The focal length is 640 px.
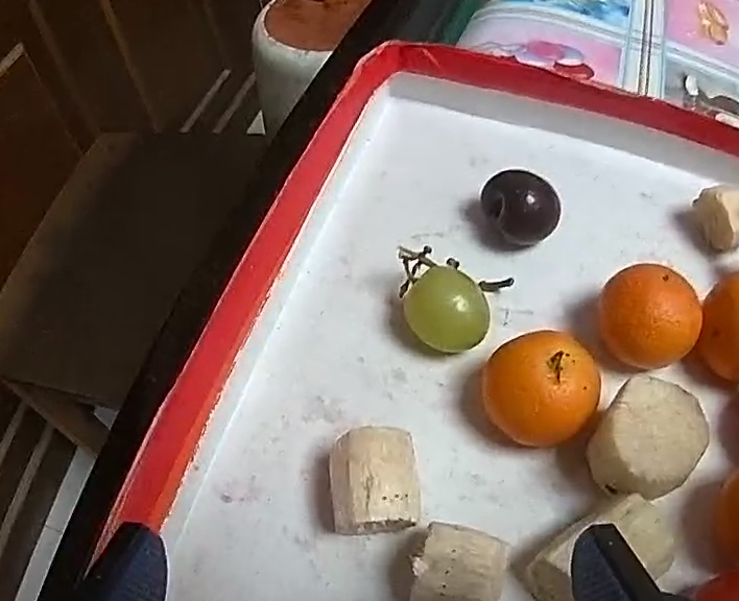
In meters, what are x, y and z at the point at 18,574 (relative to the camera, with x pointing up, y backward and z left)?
(-0.452, -0.903, 0.601)

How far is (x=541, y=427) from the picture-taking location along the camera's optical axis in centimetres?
17.2

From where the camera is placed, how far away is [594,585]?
0.315 ft

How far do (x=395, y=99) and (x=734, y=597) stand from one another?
9.27 inches

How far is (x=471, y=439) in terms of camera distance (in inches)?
7.53

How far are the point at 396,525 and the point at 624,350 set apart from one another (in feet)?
0.29

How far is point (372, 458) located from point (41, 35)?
2.955ft

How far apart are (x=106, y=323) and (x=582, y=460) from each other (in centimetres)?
52.0

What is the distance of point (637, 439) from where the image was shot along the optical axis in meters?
0.16

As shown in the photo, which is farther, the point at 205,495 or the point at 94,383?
the point at 94,383

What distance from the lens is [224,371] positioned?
19.5 cm

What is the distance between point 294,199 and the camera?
221 mm

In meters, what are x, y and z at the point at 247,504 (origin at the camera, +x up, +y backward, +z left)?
(-0.061, -0.184, 0.037)

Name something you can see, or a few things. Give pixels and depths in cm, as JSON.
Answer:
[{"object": "green grape", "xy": [446, 307], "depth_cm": 19.5}, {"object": "red-rimmed white tray", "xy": [262, 302], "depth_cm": 21.0}, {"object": "stool", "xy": [318, 19], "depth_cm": 76.9}, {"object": "dark grape", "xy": [520, 209], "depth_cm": 21.5}]

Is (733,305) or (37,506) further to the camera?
(37,506)

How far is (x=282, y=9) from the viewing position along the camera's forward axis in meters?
0.79

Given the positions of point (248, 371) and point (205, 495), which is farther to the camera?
point (248, 371)

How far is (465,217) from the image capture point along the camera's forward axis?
241 mm
